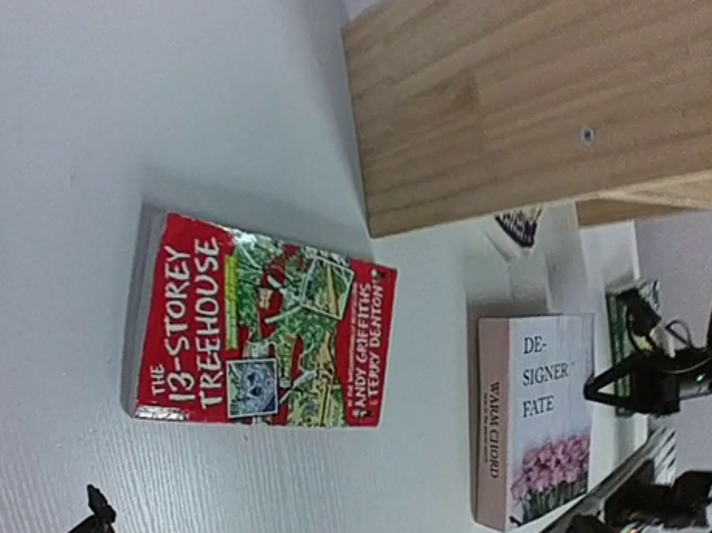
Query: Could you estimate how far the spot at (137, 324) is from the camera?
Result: 31.1 centimeters
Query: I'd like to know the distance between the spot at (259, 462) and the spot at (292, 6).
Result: 37.3 centimeters
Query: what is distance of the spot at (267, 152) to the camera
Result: 39.1 centimeters
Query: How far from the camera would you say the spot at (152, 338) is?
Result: 30.4 centimeters
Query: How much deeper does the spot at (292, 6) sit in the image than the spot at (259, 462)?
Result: 6.2 centimeters
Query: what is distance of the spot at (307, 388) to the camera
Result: 37.3 centimeters
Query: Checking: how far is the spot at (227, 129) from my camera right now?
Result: 37.1 centimeters
